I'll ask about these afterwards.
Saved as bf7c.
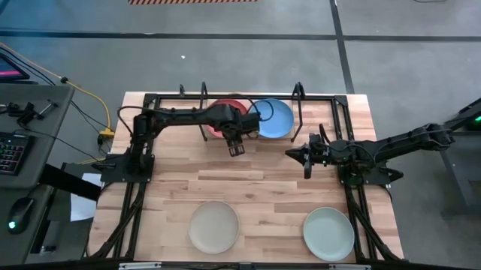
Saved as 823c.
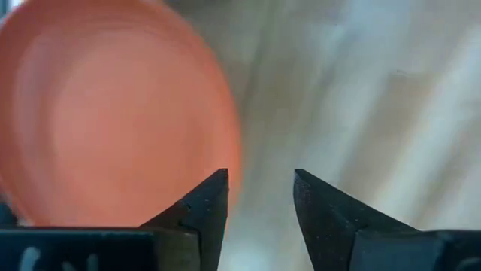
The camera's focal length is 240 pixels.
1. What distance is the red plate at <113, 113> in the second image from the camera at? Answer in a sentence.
The depth is 18 cm.
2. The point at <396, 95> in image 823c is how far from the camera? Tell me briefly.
About 18 cm.
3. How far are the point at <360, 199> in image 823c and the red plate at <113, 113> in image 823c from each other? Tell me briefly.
21 cm or so.
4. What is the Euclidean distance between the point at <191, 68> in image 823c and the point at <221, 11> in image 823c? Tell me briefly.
Looks like 7 cm.
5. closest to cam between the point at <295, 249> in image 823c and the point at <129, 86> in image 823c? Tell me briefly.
Looks like the point at <129, 86> in image 823c.
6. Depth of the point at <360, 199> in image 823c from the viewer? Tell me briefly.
Estimated at 21 cm.
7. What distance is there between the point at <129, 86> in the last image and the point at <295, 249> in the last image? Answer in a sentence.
My estimate is 21 cm.
